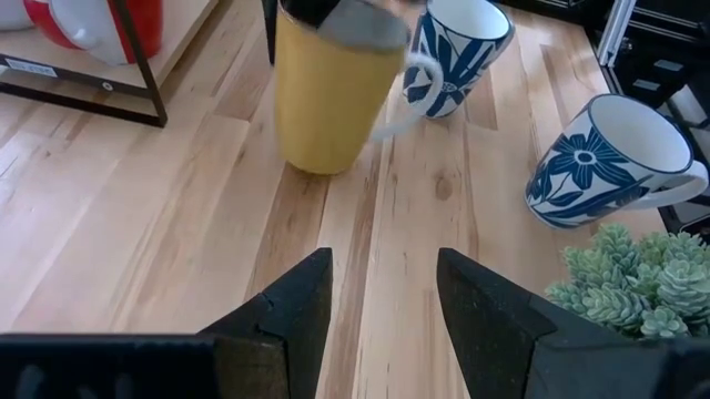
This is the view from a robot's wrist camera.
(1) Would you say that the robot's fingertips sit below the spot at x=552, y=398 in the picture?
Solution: No.
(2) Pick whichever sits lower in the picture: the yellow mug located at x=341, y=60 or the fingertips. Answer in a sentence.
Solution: In the picture, the fingertips appear lower than the yellow mug located at x=341, y=60.
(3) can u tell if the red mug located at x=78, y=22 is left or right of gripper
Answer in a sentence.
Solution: In the photo, the red mug located at x=78, y=22 is found to the left of the gripper.
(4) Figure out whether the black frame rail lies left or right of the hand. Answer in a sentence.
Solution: In the photo, the black frame rail is found to the left of the gripper.
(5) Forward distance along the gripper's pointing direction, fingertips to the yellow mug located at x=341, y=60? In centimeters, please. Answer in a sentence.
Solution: Only counting the approach direction, the yellow mug located at x=341, y=60 is forward of the fingertip plane by 14.6 centimetres.
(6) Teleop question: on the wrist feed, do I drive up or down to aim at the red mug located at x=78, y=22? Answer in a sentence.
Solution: Going by the hand-eye camera, the hand must shift toward the red mug located at x=78, y=22 up.
